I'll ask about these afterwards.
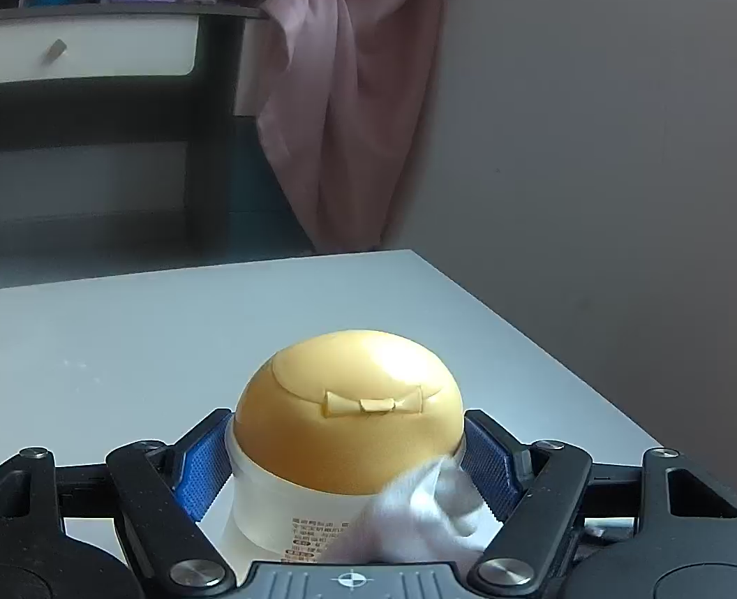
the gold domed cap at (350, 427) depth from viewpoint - 12 centimeters
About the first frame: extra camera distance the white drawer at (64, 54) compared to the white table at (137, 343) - 62 centimeters
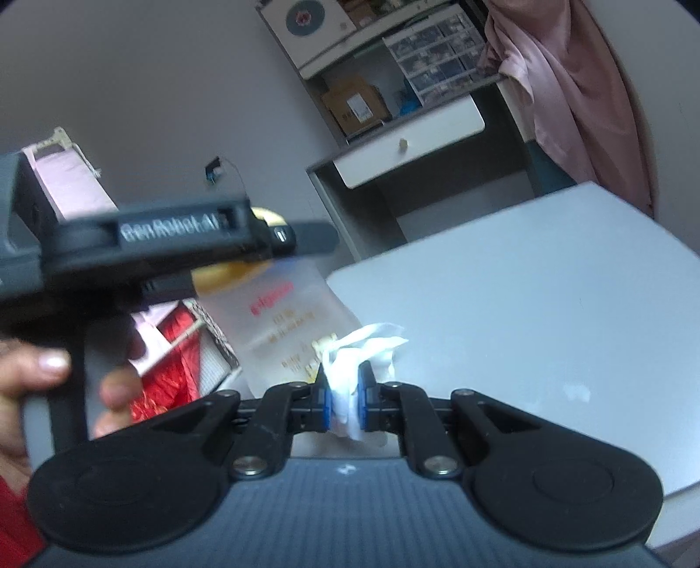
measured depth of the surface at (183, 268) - 12 centimeters
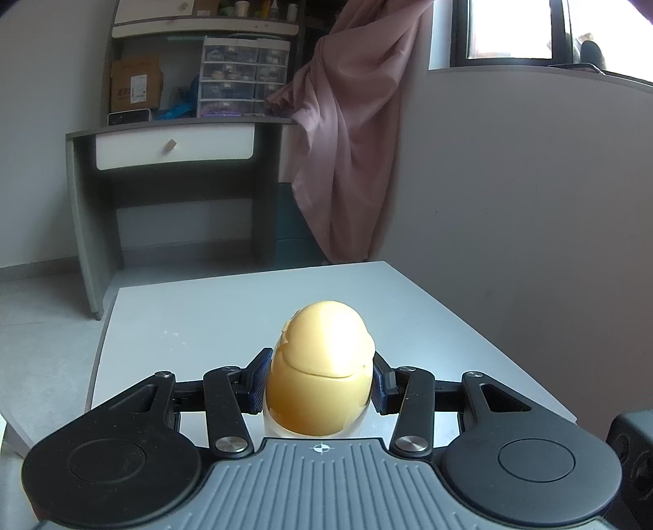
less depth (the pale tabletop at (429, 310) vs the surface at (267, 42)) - the pale tabletop at (429, 310)
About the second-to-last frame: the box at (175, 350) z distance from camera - 74 centimeters
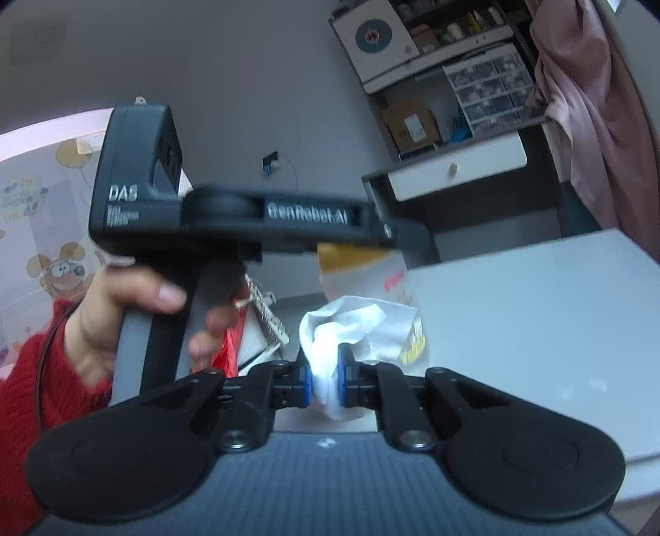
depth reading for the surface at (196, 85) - 262 centimeters
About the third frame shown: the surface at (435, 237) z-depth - 124 centimeters
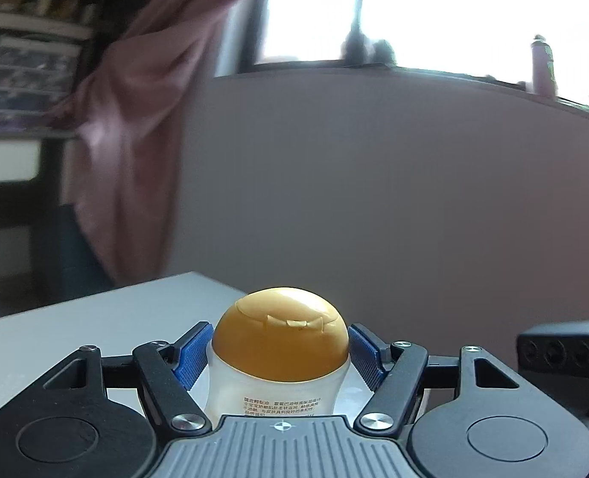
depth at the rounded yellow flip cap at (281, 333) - 11 centimeters
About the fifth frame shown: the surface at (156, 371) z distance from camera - 8 centimeters
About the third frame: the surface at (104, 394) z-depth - 29 centimeters
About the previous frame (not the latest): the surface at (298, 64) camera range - 217 centimeters
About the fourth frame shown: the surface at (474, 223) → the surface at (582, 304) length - 220 centimeters
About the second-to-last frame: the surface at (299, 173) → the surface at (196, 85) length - 167 centimeters
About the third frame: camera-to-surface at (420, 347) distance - 44 centimeters
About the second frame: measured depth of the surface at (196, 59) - 191 centimeters
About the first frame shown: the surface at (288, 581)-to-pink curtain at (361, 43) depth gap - 127 centimeters
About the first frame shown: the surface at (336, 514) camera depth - 12 centimeters
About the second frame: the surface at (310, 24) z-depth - 163 centimeters
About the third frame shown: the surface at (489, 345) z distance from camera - 45 centimeters
